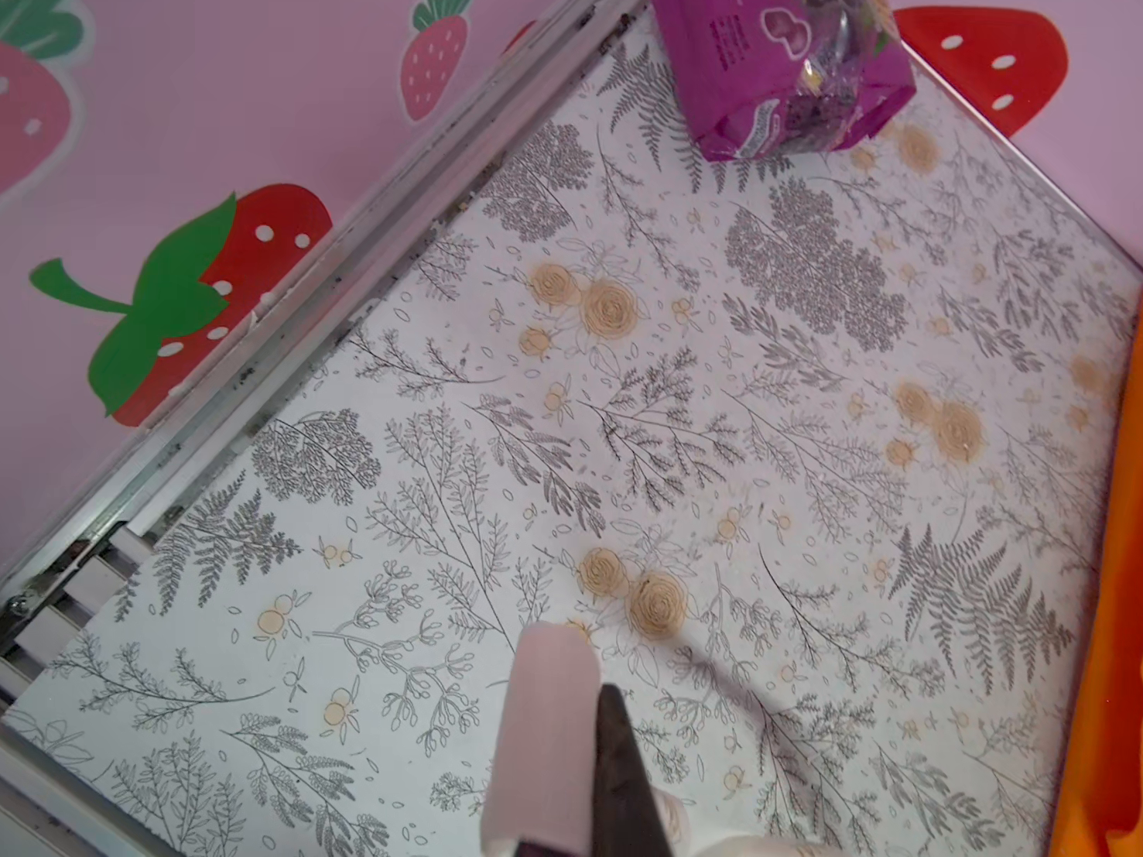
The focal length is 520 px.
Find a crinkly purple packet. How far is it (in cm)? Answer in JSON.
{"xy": [788, 58], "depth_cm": 33.2}
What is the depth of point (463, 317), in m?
0.33
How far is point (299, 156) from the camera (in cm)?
28.9
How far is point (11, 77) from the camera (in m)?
0.16
